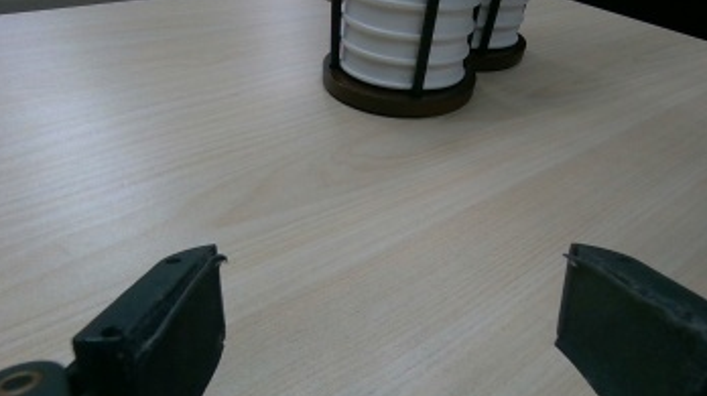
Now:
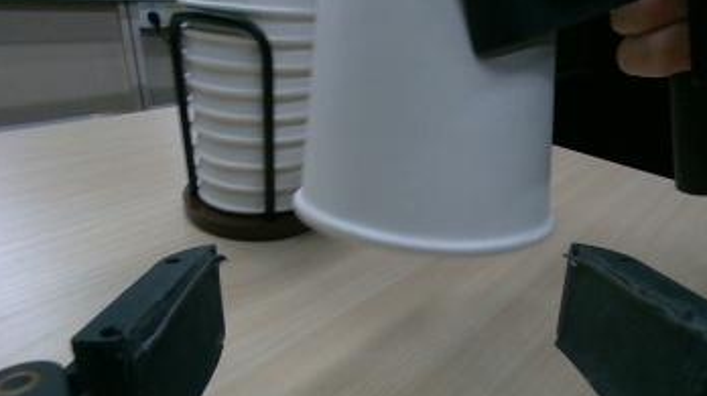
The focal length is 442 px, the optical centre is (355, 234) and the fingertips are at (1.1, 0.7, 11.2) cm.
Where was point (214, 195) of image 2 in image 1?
[358, 67]
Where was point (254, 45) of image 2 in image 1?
out of view
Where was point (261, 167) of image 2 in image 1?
[416, 37]
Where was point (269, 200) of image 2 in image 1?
[419, 75]
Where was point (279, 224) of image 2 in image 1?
[426, 102]
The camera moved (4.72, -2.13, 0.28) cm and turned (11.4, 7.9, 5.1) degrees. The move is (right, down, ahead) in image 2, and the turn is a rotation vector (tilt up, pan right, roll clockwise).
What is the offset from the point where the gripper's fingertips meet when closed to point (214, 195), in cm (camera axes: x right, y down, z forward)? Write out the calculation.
Same point in image 1: (358, 67)
Lens distortion: small
Corrected for the turn = (358, 67) rotated by (-11.4, -7.9, -5.1) degrees = (288, 163)
Disparity in x = 288 - 214 = 74 px
Pixels from centre = 288 - 355 = -67 px
Depth = (focal length * move right - pixels from centre * move ahead) / disparity = (442 * 4.72 - (-67) * 0.28) / 74 = (2086.24 - (-18.76)) / 74 = 2105 / 74 = 28.4 cm
Right of the camera = (x - centre x) * depth / focal length = (214 - 355) * 28.4 / 442 = -9.1 cm
Down from the camera = (y - centre y) * depth / focal length = (195 - 234) * 28.4 / 442 = -2.5 cm
From the fingertips = (right, down, depth) - fingertips = (-9.1, -2.5, 28.4) - (1.1, 0.7, 11.2) = (-10.2, -3.2, 17.2) cm
Would the fingertips close on that exact spot? no
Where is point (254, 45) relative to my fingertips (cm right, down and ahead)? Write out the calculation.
Same point in image 1: out of view, so can't triangulate
Estimated depth ~ 23.1 cm
Right of the camera = (x - centre x) * depth / focal length = (254 - 355) * 23.1 / 442 = -5.3 cm
Down from the camera = (y - centre y) * depth / focal length = (45 - 234) * 23.1 / 442 = -9.9 cm
From the fingertips = (right, down, depth) - fingertips = (-5.3, -9.9, 23.1) - (1.1, 0.7, 11.2) = (-6.4, -10.6, 11.9) cm
Would the fingertips close on that exact spot? no
